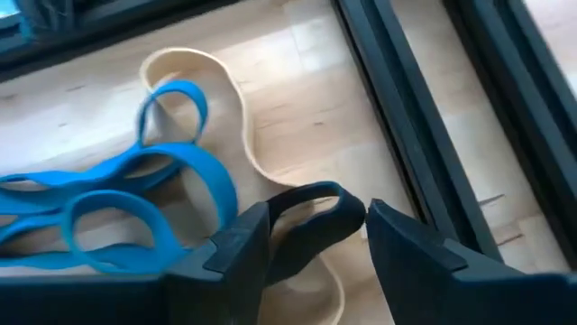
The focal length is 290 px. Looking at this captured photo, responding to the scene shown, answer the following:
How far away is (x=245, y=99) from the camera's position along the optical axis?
14.4 cm

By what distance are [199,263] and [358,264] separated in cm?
9.1

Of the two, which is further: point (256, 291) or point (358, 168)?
point (358, 168)

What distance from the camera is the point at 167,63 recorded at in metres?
0.15

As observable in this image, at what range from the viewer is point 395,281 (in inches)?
3.18

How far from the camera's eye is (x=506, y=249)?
12.5 centimetres

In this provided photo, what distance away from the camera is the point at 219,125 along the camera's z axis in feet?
0.49

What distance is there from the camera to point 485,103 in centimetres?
14.0

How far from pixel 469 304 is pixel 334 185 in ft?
0.23

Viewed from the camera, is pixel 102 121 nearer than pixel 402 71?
No

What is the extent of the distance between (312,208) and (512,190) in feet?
0.30

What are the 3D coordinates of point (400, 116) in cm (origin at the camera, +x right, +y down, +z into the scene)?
(4.8, -2.0, 13.1)

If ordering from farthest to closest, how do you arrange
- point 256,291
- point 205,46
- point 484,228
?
point 205,46, point 484,228, point 256,291

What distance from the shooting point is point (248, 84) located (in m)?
0.16

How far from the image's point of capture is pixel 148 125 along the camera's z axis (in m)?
0.14

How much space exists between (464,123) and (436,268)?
0.329 ft

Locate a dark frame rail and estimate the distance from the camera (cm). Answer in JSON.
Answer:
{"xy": [424, 135], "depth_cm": 13.0}

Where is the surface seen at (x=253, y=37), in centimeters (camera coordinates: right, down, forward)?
(-2.2, -6.8, 16.0)
